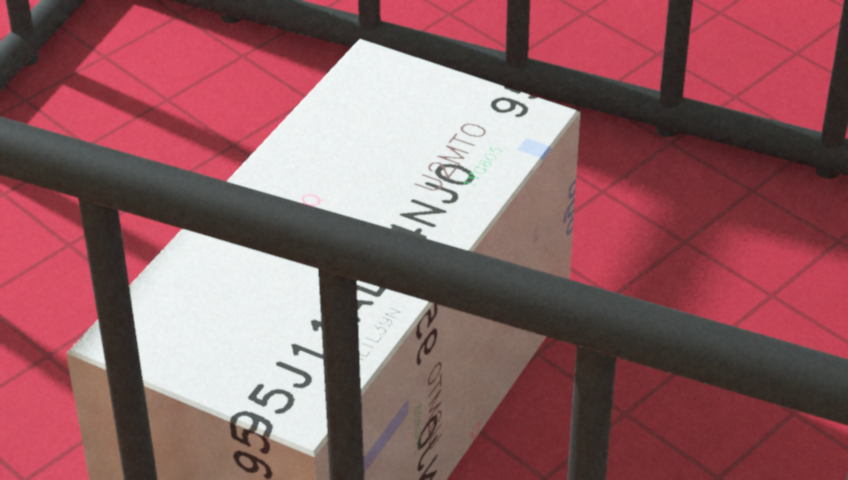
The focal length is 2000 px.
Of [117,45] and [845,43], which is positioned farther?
[117,45]

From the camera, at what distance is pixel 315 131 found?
0.498m

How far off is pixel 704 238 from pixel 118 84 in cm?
18.9

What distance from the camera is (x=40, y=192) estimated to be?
1.927 ft

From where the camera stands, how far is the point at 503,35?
642 mm

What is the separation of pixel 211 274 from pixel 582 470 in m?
0.129

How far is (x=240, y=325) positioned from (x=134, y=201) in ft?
0.296

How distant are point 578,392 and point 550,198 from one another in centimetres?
16.0

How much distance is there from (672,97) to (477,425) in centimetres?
13.5

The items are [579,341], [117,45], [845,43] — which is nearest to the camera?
[579,341]

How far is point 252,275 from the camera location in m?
0.460

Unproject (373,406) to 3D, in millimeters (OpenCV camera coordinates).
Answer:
(-11, 37, 442)

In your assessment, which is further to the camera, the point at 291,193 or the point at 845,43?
the point at 845,43

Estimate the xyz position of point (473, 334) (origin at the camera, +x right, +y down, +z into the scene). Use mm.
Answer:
(12, 23, 486)

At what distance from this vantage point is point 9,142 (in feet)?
1.213

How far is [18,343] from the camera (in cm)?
54.2

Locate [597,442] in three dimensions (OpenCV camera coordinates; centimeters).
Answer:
(3.1, 3.6, 35.7)

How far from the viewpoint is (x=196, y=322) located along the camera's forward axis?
449mm

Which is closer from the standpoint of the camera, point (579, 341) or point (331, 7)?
point (579, 341)

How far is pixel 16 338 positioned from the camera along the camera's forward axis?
0.543m

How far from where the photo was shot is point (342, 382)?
37.5 cm

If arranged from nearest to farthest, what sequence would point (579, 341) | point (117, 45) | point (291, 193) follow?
point (579, 341)
point (291, 193)
point (117, 45)

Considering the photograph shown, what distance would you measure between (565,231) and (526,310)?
0.188 m
